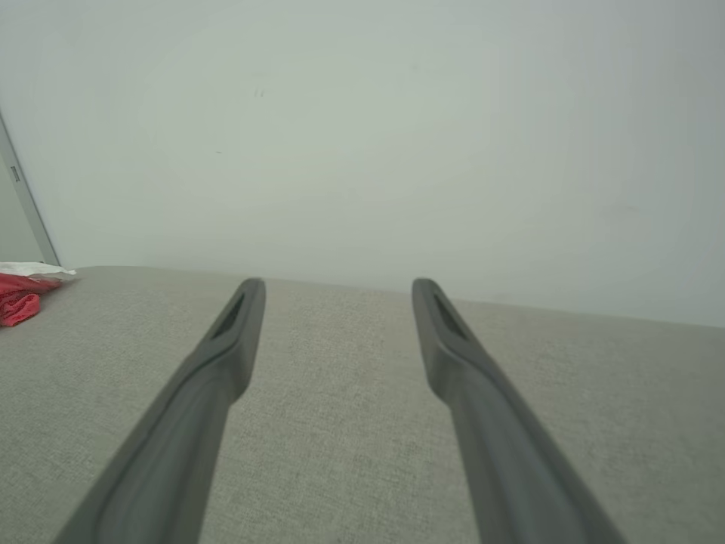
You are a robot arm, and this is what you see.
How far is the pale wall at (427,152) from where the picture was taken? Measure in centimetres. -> The camera is 57 centimetres from the pale wall at (427,152).
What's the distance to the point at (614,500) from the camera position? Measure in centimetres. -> Somewhere near 22 centimetres.
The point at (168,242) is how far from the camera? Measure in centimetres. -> The camera is 80 centimetres from the point at (168,242).
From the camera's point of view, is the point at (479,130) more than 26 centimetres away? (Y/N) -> Y
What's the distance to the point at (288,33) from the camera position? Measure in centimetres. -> Approximately 55 centimetres.
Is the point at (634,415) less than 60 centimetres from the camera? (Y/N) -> Y
